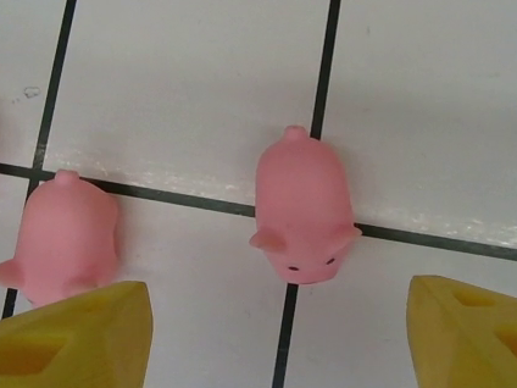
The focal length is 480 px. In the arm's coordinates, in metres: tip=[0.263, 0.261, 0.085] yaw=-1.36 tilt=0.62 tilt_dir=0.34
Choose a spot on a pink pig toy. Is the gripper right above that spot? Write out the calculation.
Pink pig toy: at (306, 231)
Spot straight below the gripper: (291, 268)
Error right in the picture ≈ 0.004 m
Error up in the picture ≈ 0.011 m
Picture right, in the arm's axes = (cos(yaw), sin(yaw)) = (cos(-1.36), sin(-1.36)) = (0.209, -0.978)
Picture up, in the arm's axes = (-sin(yaw), cos(yaw)) = (0.978, 0.209)
Move = error right × picture right + error up × picture up = 0.004 × (0.209, -0.978) + 0.011 × (0.978, 0.209) = (0.012, -0.002) m
New position = tip + move = (0.263, 0.261) + (0.012, -0.002) = (0.275, 0.259) m
Length of the move = √(0.012² + (-0.002)²) = 0.012 m
Lined up (within 0.02 m)? 0.012 < 0.02, so yes
